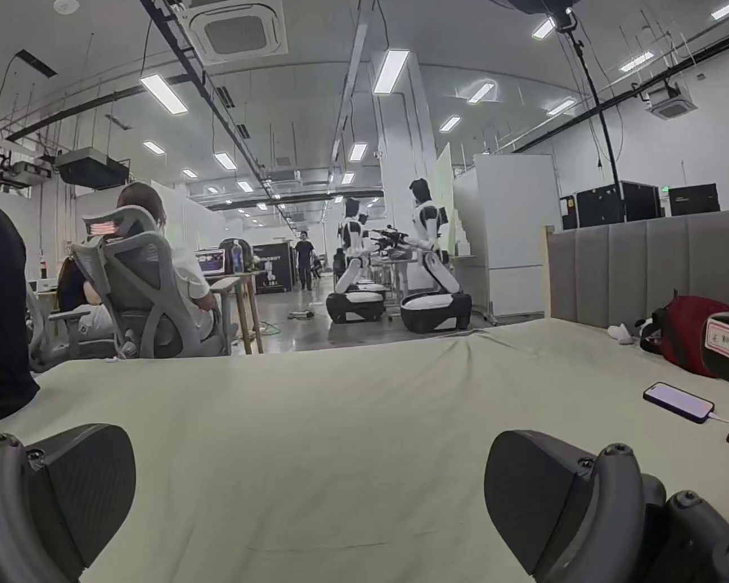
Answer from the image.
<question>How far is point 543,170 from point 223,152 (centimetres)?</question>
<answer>That's roughly 654.6 centimetres.</answer>
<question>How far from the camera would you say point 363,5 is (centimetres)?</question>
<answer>I'd say 321.7 centimetres.</answer>
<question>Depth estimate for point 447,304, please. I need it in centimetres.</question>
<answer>305.3 centimetres from the camera.</answer>
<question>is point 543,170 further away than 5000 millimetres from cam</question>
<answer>no</answer>
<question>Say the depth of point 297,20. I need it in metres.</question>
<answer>About 3.865 metres.</answer>
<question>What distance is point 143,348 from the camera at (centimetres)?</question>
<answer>Point 143,348 sits about 102.4 centimetres away.</answer>
